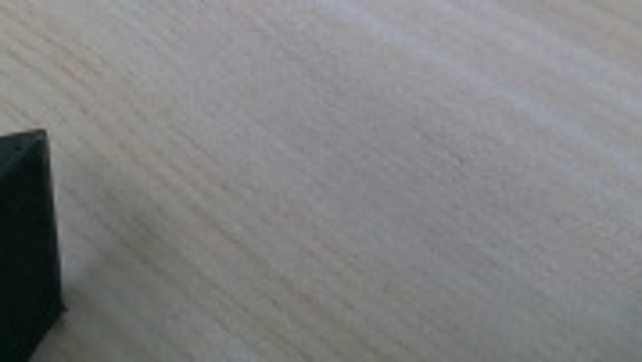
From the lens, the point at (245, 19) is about 11.5 centimeters away.
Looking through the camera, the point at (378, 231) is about 10.2 centimeters away.
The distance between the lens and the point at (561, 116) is 10.9 centimeters.
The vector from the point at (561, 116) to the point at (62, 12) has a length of 7.5 centimeters.
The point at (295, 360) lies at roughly 9.6 centimeters from the camera.
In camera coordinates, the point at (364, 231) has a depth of 10.2 centimeters.
